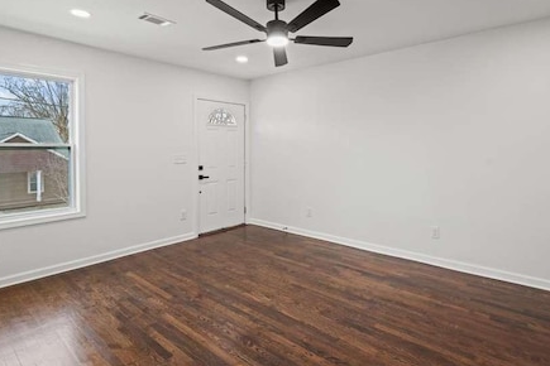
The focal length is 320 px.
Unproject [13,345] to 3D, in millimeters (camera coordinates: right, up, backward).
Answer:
(-1827, -1126, -2647)

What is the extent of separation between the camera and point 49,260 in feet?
13.1

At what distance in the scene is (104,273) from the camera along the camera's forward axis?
396cm

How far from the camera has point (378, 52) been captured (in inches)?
157

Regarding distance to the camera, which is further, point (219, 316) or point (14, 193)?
point (14, 193)

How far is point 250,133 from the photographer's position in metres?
5.89

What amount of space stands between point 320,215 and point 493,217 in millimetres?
2344

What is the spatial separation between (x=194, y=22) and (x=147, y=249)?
306cm

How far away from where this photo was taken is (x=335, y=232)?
4.78 meters

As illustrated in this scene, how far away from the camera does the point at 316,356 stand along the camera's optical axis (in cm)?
230

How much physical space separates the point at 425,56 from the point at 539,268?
8.41ft

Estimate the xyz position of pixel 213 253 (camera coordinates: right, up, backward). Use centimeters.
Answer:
(-78, -89, -450)

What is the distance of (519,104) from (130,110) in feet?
15.0

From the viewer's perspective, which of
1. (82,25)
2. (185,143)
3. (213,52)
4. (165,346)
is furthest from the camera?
(185,143)

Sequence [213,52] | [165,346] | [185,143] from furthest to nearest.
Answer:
[185,143] > [213,52] > [165,346]

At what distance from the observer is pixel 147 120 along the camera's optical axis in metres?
4.59

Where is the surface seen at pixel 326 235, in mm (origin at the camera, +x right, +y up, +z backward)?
(807, -759, -4897)

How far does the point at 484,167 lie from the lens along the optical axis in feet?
10.8

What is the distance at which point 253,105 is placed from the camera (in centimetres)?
577

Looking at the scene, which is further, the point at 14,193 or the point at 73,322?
the point at 14,193

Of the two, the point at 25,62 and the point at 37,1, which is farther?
the point at 25,62

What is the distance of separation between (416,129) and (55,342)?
3924 millimetres

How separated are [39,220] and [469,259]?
187 inches
